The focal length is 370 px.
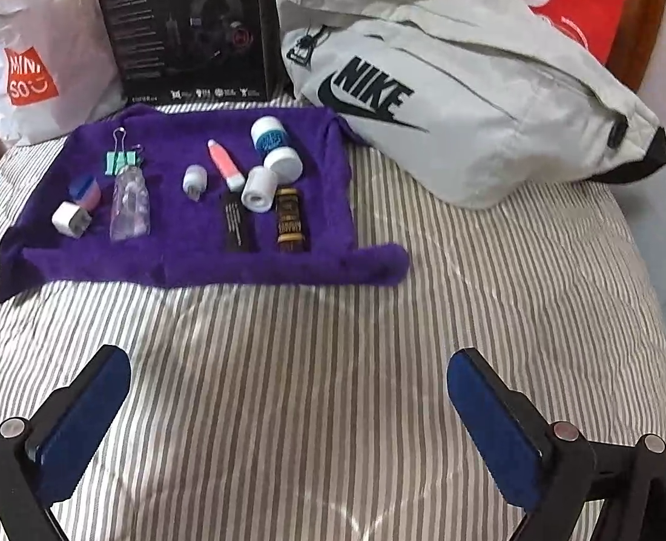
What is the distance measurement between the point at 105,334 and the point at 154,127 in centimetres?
25.3

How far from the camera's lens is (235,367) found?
259mm

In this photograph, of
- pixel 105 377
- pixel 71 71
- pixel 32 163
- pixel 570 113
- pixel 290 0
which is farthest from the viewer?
pixel 32 163

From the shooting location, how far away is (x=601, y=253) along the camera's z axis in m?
0.339

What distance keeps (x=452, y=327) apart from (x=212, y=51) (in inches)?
16.12

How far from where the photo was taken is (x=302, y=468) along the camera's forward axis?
221 mm

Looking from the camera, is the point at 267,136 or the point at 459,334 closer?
the point at 459,334

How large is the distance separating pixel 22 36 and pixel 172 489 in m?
0.478

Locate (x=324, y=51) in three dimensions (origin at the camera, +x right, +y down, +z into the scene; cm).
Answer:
(-0.4, -23.9, 35.8)

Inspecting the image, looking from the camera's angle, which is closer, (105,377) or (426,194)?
(105,377)

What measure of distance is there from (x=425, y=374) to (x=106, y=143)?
16.82 inches

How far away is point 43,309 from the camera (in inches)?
10.55

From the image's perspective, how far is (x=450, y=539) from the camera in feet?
0.638

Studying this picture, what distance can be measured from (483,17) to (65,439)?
384 mm

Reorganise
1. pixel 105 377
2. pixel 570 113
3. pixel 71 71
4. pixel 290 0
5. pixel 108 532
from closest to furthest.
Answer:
pixel 105 377, pixel 108 532, pixel 570 113, pixel 290 0, pixel 71 71

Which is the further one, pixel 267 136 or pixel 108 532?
pixel 267 136

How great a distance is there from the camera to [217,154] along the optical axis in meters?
0.366

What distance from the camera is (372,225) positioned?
0.341 metres

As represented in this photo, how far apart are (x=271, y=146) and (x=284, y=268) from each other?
0.452ft

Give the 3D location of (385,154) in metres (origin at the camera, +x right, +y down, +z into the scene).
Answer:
(0.058, -0.122, 0.379)

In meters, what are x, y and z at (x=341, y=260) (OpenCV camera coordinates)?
(0.006, -0.007, 0.273)

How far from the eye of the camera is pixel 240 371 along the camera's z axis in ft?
0.845

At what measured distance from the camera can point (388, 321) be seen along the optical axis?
0.942ft
